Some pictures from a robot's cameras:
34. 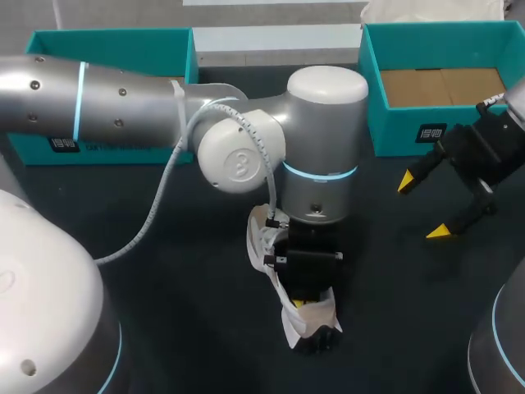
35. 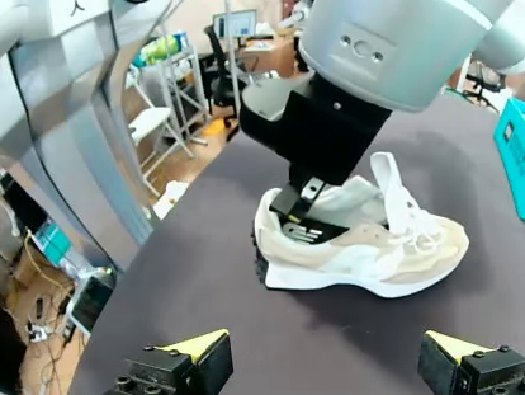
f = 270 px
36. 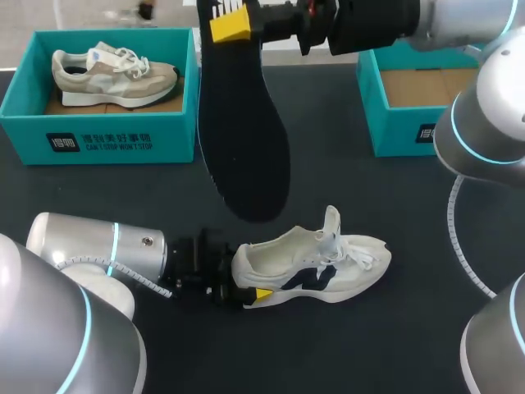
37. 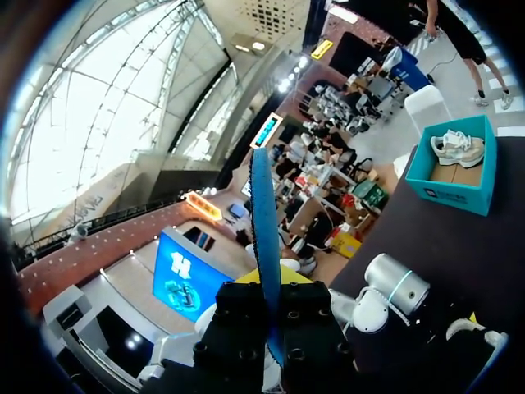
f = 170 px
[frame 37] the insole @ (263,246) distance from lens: 0.08 metres
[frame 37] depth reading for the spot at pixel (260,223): 0.08 metres
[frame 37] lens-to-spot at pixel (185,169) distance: 5.18 metres
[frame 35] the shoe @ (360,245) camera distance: 0.26 metres
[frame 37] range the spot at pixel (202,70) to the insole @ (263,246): 5.40 metres
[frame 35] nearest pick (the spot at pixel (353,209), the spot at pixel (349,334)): the spot at pixel (349,334)
